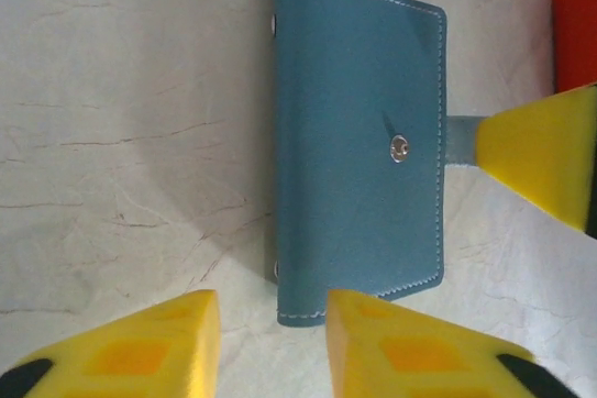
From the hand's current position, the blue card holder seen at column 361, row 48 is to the right.
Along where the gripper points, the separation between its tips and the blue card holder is 6.8 centimeters.
